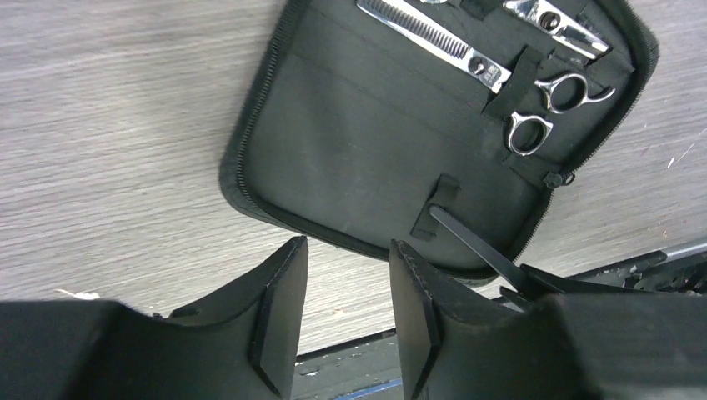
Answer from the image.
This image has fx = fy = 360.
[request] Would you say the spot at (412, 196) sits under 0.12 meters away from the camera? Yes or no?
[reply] no
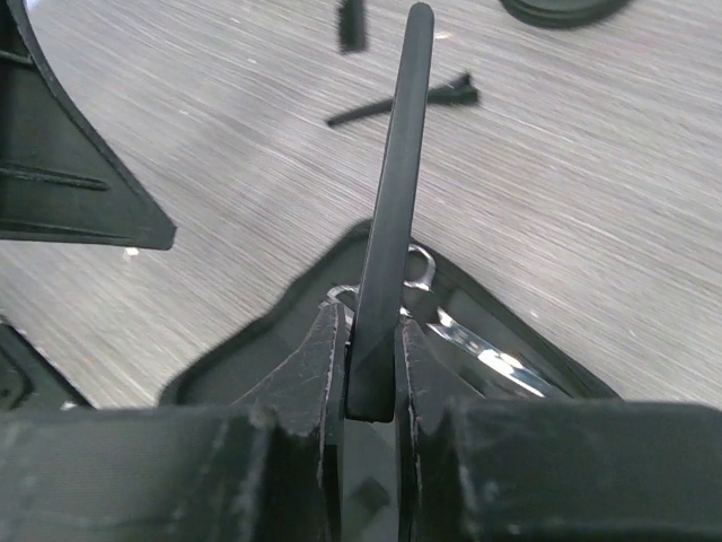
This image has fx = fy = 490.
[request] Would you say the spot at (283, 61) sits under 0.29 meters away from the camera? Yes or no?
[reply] no
